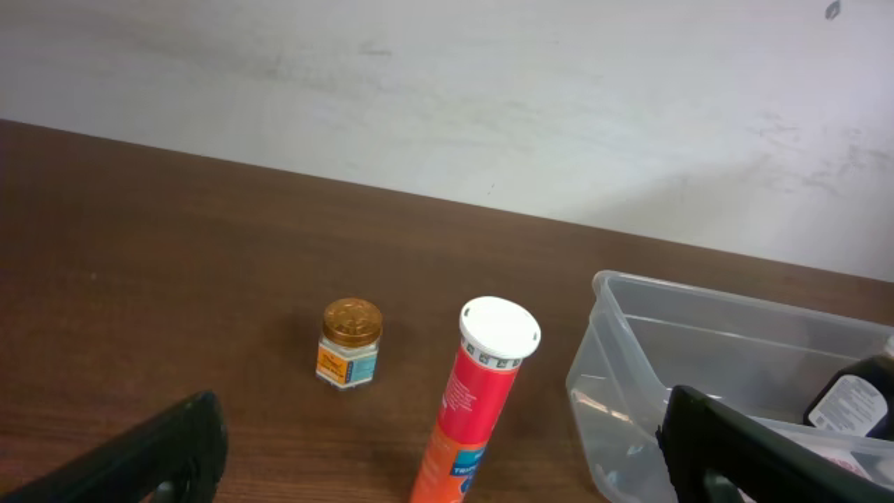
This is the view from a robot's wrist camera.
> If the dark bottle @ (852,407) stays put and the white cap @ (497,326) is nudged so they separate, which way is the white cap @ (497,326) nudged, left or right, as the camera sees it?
Left.
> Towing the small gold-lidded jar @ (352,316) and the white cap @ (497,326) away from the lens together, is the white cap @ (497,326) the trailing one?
Yes.
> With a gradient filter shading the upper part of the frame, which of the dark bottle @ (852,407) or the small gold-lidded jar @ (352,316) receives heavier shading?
The small gold-lidded jar.
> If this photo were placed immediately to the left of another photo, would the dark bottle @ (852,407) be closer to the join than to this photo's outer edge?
Yes.
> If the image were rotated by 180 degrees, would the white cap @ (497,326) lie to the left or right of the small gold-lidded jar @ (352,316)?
Left.
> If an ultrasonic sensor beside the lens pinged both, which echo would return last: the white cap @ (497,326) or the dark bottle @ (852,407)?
The dark bottle.
